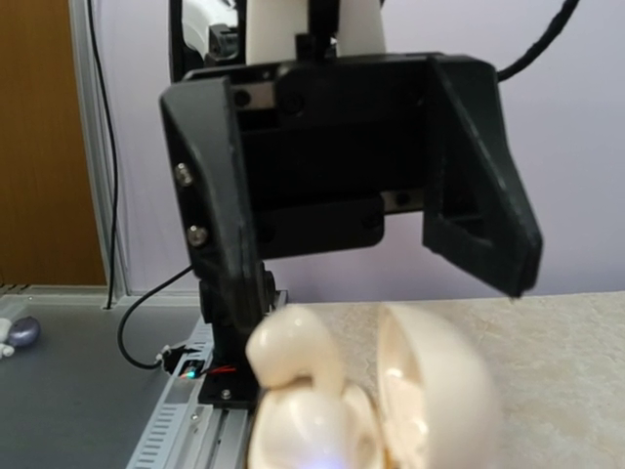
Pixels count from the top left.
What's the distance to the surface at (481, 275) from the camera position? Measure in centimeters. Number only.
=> 13
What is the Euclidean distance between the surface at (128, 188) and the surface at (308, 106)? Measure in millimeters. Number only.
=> 711
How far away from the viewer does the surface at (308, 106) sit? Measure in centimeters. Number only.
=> 15
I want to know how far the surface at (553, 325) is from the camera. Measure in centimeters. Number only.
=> 69
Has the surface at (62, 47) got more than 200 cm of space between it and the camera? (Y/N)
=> N
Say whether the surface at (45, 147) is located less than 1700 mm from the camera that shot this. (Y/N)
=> Y
